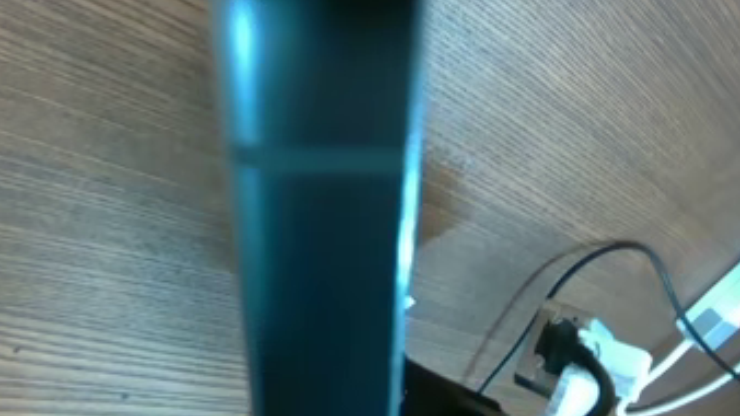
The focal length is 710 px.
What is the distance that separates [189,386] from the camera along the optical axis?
33.7cm

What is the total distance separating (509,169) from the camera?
0.347m

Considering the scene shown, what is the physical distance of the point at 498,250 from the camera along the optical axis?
389mm

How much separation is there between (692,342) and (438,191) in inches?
15.44

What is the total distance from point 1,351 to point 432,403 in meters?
0.175

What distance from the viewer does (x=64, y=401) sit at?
0.992 ft

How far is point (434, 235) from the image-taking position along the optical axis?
351 mm

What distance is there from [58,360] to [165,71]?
0.448ft

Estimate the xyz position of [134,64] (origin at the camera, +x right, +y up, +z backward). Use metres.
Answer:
(-0.074, 0.045, -0.219)

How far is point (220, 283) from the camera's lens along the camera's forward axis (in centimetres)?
30.1

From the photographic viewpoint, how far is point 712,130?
0.415 meters

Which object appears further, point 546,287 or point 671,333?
point 671,333

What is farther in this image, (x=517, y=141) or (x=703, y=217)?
(x=703, y=217)

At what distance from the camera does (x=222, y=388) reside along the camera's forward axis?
35.0 centimetres

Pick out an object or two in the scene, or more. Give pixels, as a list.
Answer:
- phone (316, 147)

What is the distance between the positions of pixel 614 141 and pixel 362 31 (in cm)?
36.0

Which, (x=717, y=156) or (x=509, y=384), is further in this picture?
(x=509, y=384)

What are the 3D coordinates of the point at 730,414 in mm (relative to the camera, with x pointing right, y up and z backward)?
(439, -253, -881)
